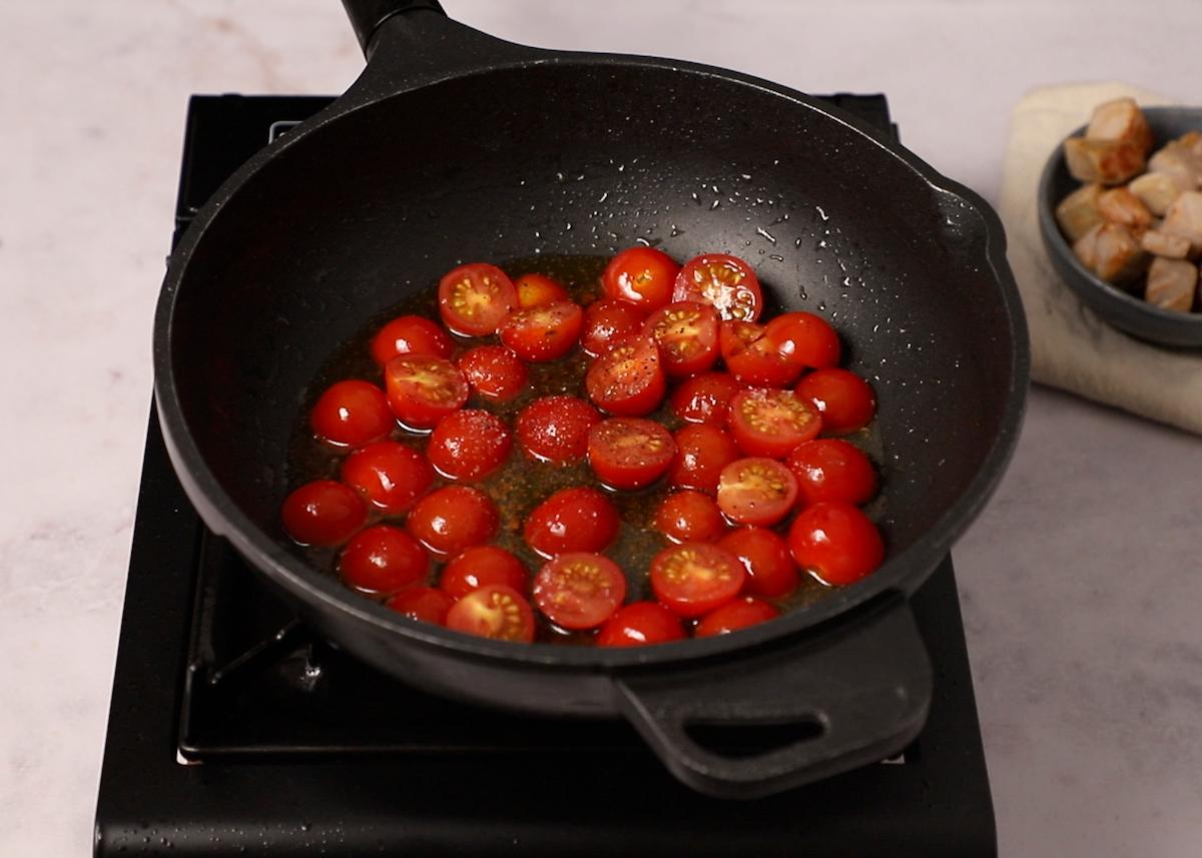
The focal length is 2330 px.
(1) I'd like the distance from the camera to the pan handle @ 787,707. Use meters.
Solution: 0.617m
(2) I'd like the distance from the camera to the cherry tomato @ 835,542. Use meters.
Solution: 0.713m
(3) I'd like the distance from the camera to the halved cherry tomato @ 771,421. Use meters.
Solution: 0.752m
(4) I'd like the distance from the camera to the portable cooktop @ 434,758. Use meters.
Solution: 0.695m
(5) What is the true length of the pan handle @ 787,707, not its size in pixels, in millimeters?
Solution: 77mm
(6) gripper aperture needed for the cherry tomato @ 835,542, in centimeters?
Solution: 3.0cm
